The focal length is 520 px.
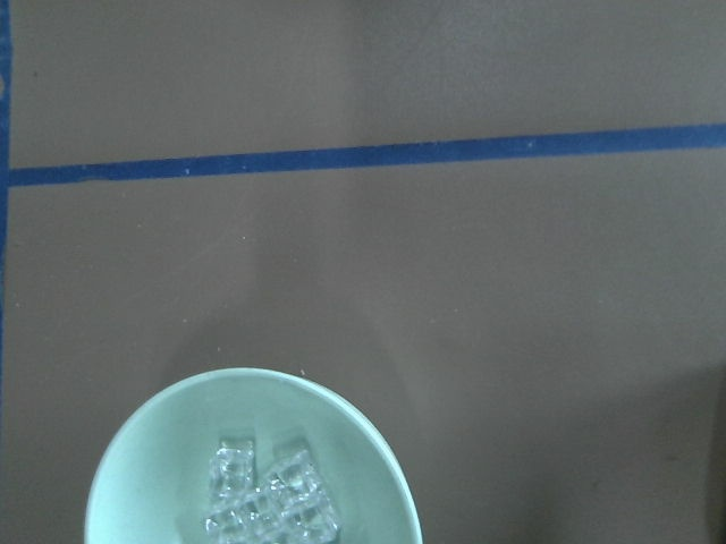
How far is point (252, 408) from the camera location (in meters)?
0.248

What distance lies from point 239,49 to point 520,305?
189mm

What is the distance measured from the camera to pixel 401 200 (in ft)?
0.823

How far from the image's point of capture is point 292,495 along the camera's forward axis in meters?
0.247

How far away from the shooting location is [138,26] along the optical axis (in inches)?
10.98

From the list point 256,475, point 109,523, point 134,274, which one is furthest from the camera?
point 134,274

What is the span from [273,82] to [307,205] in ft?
0.215

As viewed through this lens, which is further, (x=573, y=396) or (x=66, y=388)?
(x=66, y=388)

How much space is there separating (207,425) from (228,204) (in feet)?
0.357

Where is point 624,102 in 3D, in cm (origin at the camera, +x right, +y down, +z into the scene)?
(11.7, -7.5, 23.5)

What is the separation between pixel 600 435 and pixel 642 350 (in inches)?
1.65

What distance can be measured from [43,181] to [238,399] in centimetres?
16.5

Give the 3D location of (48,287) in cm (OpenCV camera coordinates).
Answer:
(-17.0, 0.9, 28.2)

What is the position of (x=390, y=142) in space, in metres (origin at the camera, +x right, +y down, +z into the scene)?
(0.013, -0.062, 0.253)

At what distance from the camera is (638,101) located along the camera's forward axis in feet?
0.768

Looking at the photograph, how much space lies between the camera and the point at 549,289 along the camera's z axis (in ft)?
0.780

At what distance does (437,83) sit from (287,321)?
0.136 m

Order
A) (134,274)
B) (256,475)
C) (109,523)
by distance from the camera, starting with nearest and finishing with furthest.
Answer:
(109,523)
(256,475)
(134,274)

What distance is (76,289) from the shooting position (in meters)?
0.279

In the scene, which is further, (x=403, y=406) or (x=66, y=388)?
(x=66, y=388)

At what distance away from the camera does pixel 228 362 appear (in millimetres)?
263

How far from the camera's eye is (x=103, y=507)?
0.218 m

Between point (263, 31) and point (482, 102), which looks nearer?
point (482, 102)
